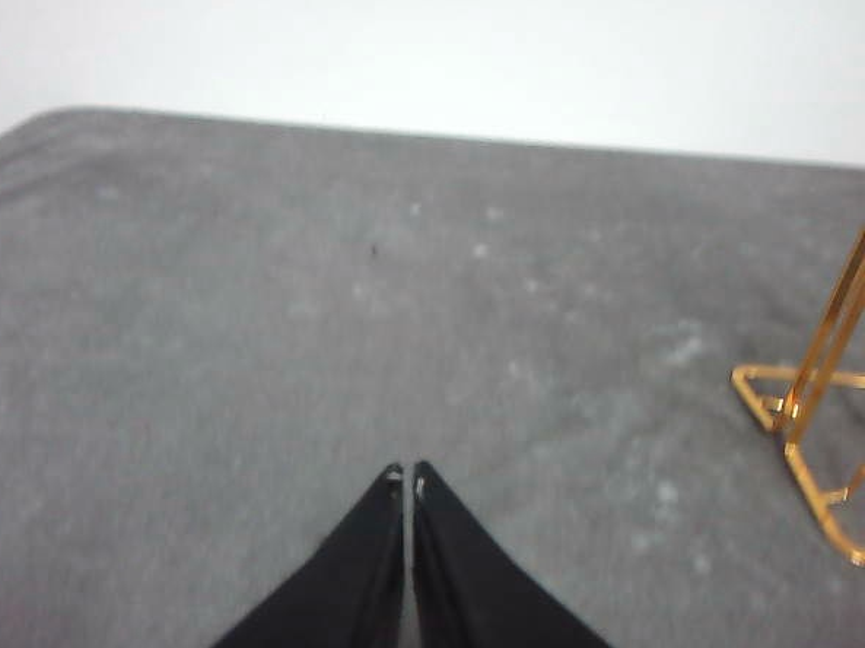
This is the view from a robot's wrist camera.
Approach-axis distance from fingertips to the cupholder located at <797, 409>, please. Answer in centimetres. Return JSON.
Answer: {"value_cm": 18.1}
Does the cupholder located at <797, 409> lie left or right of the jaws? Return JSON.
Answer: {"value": "right"}
